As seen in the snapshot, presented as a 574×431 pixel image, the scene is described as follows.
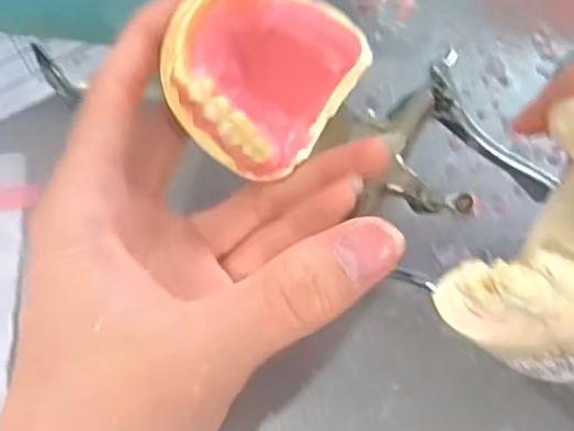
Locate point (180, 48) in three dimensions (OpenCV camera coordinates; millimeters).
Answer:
(-31, -47, 180)

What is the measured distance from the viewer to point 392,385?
24.9 centimetres

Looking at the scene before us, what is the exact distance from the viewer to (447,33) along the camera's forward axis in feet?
0.972

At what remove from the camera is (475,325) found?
190 mm

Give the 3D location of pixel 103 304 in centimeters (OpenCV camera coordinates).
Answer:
(-4.6, 2.2, 16.1)

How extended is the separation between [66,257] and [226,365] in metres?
0.052

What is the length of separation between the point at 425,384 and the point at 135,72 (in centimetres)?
15.4

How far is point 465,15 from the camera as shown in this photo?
0.986 ft

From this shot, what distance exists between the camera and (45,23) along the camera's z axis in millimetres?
281

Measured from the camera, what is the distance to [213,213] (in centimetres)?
21.0

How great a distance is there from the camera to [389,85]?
0.930 feet

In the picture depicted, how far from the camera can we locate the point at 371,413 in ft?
0.811

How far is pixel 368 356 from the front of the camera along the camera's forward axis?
251 mm

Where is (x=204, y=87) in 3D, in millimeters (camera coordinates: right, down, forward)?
(-24, -37, 183)
